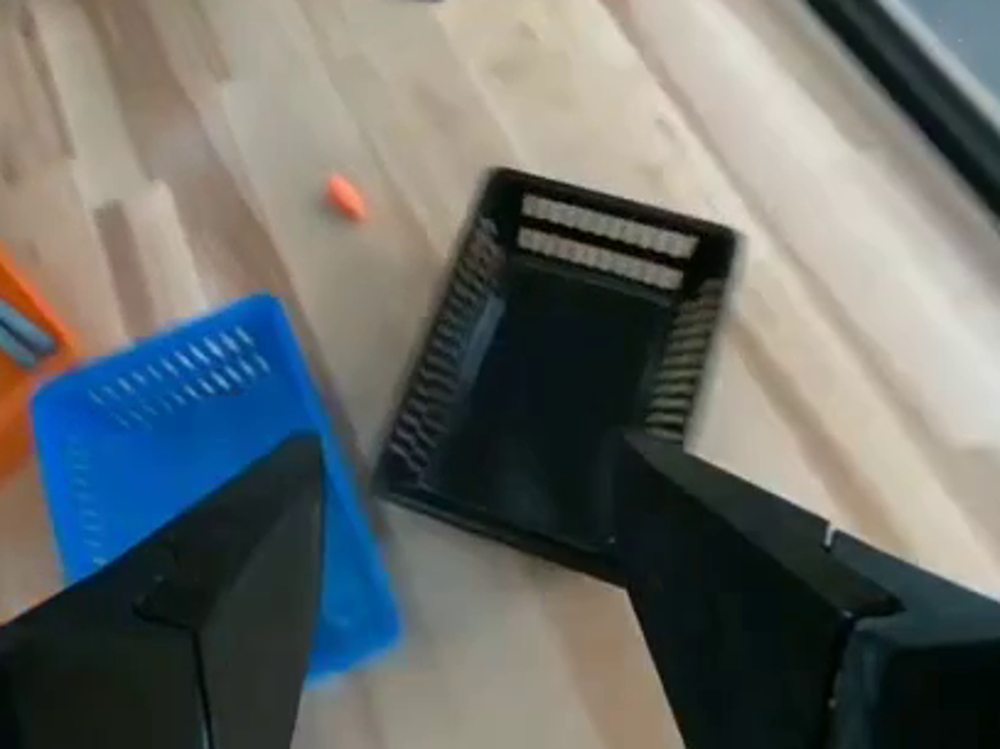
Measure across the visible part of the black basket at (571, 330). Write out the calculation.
Actual size: about 15.5 cm
Edge pixels: (496, 539), (625, 200)
Size in pixels = sqrt((625 - 496)^2 + (539 - 200)^2) = 363 px
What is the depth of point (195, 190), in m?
0.436
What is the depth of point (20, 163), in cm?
45.7
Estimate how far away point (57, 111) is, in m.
0.470
